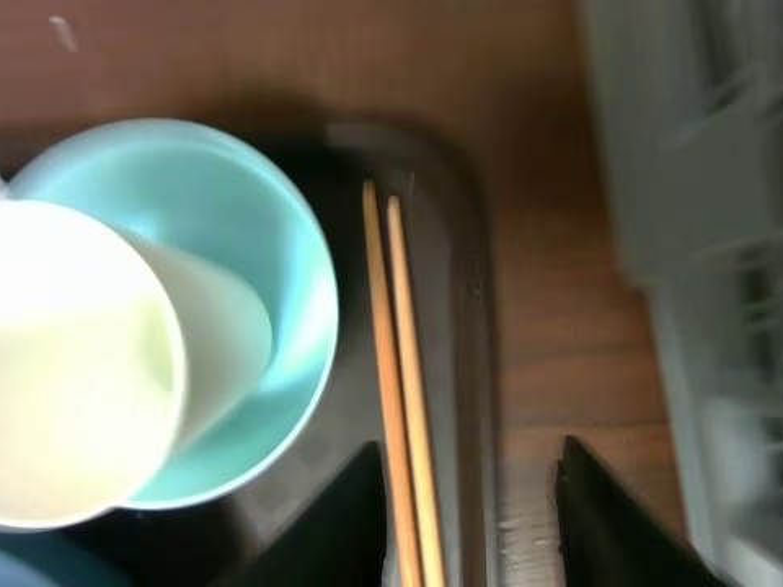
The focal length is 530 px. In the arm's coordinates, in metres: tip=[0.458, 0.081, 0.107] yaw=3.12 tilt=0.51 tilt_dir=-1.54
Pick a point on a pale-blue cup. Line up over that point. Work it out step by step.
Pale-blue cup: at (163, 178)
Where the gripper would land: (470, 404)
Error right in the image ≈ -0.104 m
Error up in the image ≈ 0.078 m
Image right, in the arm's axes = (cos(yaw), sin(yaw)) = (cos(3.12), sin(3.12)) = (-1.000, 0.022)
Image up, in the arm's axes = (-sin(yaw), cos(yaw)) = (-0.022, -1.000)
Move = error right × image right + error up × image up = -0.104 × (-1.000, 0.022) + 0.078 × (-0.022, -1.000) = (0.102, -0.080) m
Goal = tip + move = (0.458, 0.081) + (0.102, -0.080) = (0.560, 0.001) m
Length of the move = √(0.102² + (-0.080)²) = 0.130 m
Already lined up (within 0.02 m)? 0.130 ≥ 0.02, so no
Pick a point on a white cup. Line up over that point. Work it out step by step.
White cup: at (110, 333)
Where the gripper would land: (470, 404)
Error right in the image ≈ -0.088 m
Error up in the image ≈ 0.026 m
Image right, in the arm's axes = (cos(yaw), sin(yaw)) = (cos(3.12), sin(3.12)) = (-1.000, 0.022)
Image up, in the arm's axes = (-sin(yaw), cos(yaw)) = (-0.022, -1.000)
Move = error right × image right + error up × image up = -0.088 × (-1.000, 0.022) + 0.026 × (-0.022, -1.000) = (0.087, -0.028) m
Goal = tip + move = (0.458, 0.081) + (0.087, -0.028) = (0.545, 0.053) m
Length of the move = √(0.087² + (-0.028)²) = 0.091 m
Already lined up (within 0.02 m)? 0.091 ≥ 0.02, so no
